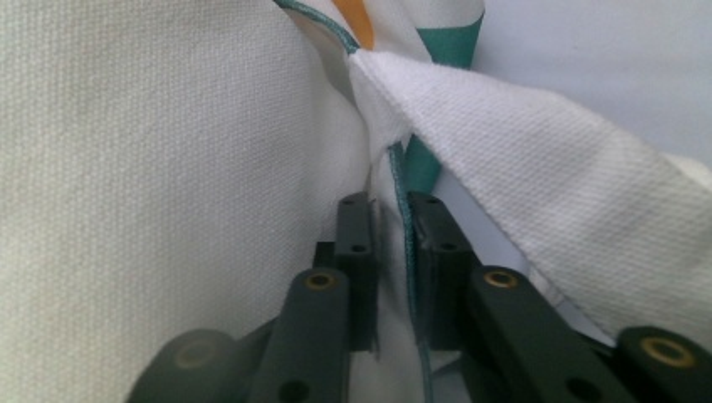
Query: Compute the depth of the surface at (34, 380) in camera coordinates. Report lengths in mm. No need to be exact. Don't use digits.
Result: Seventy-four millimetres.
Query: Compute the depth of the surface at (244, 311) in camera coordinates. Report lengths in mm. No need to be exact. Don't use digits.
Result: Ninety-two millimetres.
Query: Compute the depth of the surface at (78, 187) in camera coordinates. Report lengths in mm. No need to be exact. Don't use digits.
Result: Seventy-seven millimetres.
